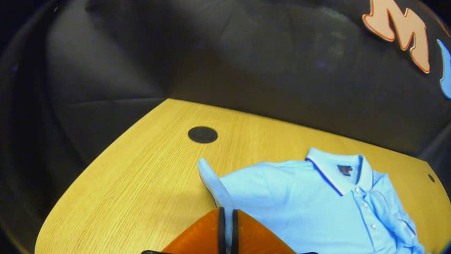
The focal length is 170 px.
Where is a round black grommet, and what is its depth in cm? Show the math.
Location: (203, 134)
Edge pixels: (188, 135), (217, 135)
Size in pixels = 217 - 188 = 29 px
Real size ~ 5.1 cm
Depth = focal length * real size / size in pixels = 170 * 5.1 / 29 = 29.9 cm
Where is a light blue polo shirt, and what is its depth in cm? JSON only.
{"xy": [334, 215], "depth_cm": 19.3}
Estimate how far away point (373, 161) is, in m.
0.33
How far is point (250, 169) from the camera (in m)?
0.24
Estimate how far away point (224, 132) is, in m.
0.32
